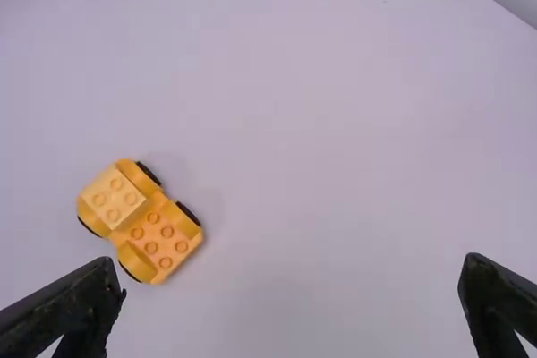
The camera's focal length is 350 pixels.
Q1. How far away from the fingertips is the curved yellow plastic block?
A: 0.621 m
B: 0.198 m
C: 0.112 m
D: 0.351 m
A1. B

